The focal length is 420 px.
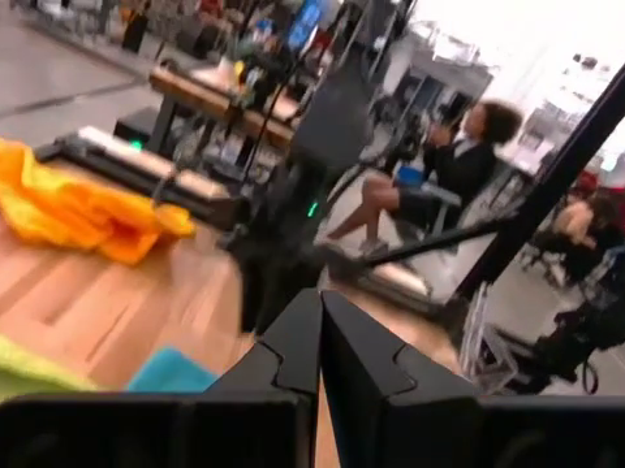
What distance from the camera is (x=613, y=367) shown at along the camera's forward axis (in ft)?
11.95

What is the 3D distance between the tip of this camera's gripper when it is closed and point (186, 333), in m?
0.39

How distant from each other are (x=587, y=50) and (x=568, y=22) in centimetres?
34.3

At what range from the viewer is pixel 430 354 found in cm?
67.4

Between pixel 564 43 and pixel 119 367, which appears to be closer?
pixel 119 367

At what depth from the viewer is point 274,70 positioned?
1.67 meters

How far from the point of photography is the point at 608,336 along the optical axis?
2.500ft

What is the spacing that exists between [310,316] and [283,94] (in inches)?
73.28

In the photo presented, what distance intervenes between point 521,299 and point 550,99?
6.971 feet

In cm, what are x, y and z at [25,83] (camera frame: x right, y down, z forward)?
(-215.2, -112.8, 301.7)

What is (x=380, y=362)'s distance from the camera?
0.07m

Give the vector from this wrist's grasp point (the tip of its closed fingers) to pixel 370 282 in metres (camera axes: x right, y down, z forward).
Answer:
(0.099, 0.068, 0.657)

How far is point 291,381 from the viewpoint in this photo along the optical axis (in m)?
0.06

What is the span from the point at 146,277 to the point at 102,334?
0.11 meters

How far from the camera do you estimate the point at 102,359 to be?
1.231ft

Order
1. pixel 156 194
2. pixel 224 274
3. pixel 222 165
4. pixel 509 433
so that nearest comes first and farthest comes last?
pixel 509 433
pixel 224 274
pixel 156 194
pixel 222 165

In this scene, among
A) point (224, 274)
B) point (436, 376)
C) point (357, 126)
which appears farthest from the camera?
point (224, 274)

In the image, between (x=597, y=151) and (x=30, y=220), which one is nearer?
(x=30, y=220)

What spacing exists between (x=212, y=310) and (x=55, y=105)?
315.6 centimetres

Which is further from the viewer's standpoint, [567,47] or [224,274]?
[567,47]

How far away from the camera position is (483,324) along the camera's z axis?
0.67 meters

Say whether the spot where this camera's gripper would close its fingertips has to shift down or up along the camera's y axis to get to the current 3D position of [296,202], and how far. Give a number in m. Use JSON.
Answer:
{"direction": "up", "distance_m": 0.049}

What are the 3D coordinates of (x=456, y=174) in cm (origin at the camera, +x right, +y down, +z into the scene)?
(78.5, -32.5, 236.5)

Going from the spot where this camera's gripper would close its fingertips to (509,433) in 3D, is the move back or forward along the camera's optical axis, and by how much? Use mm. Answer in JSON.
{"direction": "back", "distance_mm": 73}

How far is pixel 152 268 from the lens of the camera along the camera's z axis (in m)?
0.52

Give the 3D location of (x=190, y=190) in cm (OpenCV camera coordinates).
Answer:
(-21.5, -7.7, 73.3)

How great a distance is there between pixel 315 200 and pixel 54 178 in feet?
1.14
